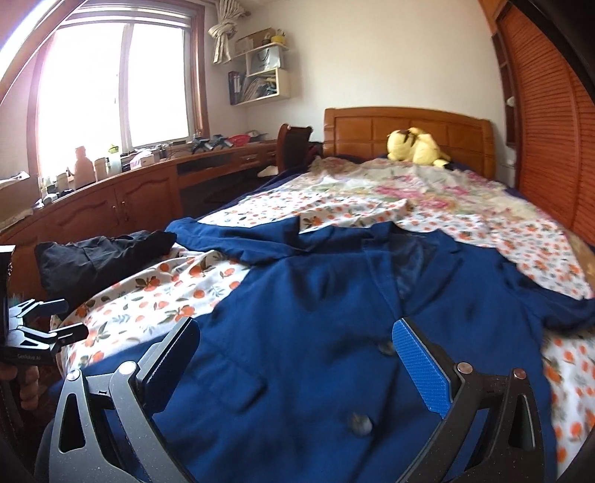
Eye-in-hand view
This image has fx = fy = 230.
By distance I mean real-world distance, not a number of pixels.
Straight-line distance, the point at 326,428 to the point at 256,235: 16 inches.
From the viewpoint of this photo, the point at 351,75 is 58 inches away.
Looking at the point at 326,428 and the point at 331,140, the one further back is the point at 331,140.
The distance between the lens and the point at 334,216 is 25 inches.
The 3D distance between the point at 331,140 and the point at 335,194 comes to 43 inches.
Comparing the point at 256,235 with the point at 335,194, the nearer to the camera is the point at 256,235.
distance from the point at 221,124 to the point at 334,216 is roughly 71 inches
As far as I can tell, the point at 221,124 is 71 inches from the camera.
